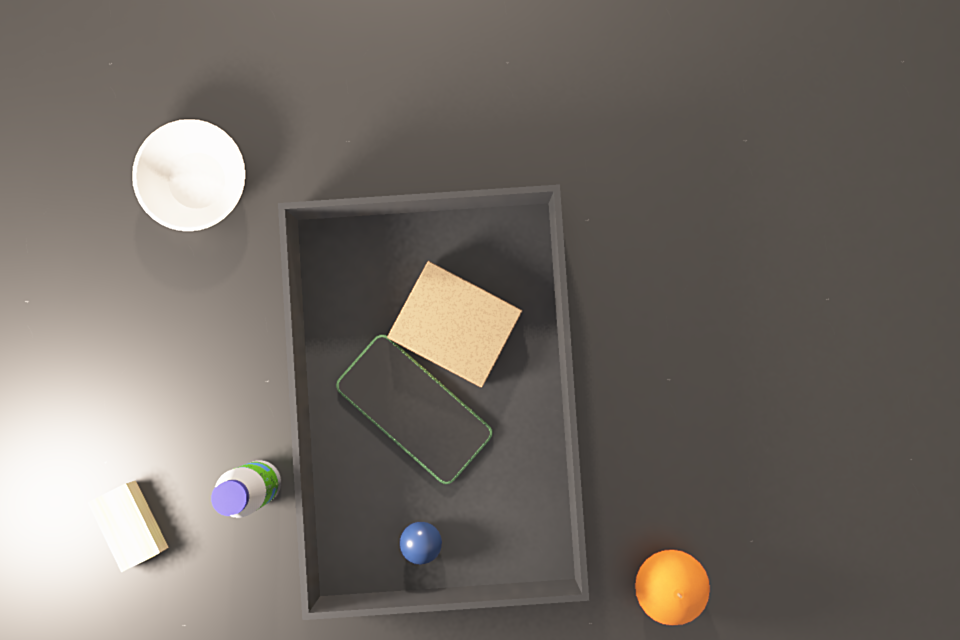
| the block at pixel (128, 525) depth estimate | 1.014 metres. |
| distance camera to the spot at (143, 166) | 1.035 metres. |
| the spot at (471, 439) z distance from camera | 1.038 metres. |
